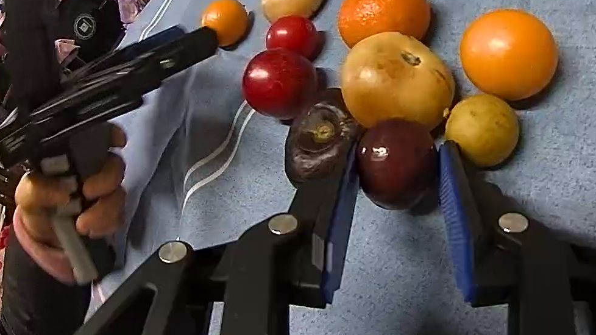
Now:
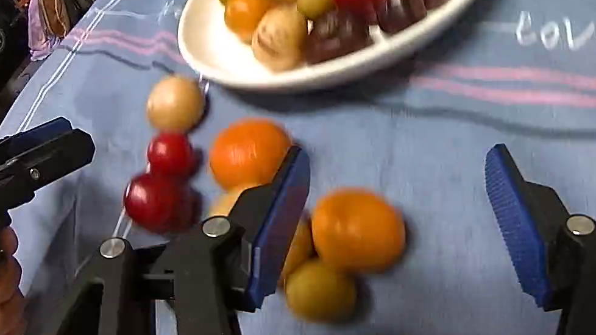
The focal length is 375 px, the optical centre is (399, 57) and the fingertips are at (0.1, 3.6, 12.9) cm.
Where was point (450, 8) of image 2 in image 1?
out of view
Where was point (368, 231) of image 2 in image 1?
[522, 49]
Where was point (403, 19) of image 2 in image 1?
out of view
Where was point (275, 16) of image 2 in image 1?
out of view
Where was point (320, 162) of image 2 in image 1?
[453, 14]
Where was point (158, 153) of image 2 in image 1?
[278, 35]
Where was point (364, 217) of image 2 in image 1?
[515, 35]
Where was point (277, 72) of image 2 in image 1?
out of view
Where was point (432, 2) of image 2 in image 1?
out of view
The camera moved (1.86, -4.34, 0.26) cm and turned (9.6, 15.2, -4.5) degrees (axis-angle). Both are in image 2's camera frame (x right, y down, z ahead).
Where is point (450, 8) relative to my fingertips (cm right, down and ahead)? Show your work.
In image 1: out of view, so can't triangulate
Depth ~ 19.3 cm
Right of the camera = (x - centre x) * depth / focal length = (450 - 399) * 19.3 / 375 = 2.6 cm
Down from the camera = (y - centre y) * depth / focal length = (8 - 57) * 19.3 / 375 = -2.5 cm
From the fingertips = (right, down, depth) - fingertips = (2.6, -2.5, 19.3) - (0.1, 3.6, 12.9) = (2.5, -6.1, 6.4) cm
Between the fingers? no
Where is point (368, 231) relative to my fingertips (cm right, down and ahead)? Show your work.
In image 1: (522, 49)
Lens distortion: too large to triangulate
Depth ~ 12.6 cm
Right of the camera ~ -1.1 cm
Down from the camera ~ 6.3 cm
From the fingertips = (right, down, depth) - fingertips = (-1.1, 6.3, 12.6) - (0.1, 3.6, 12.9) = (-1.2, 2.7, -0.3) cm
Between the fingers? no
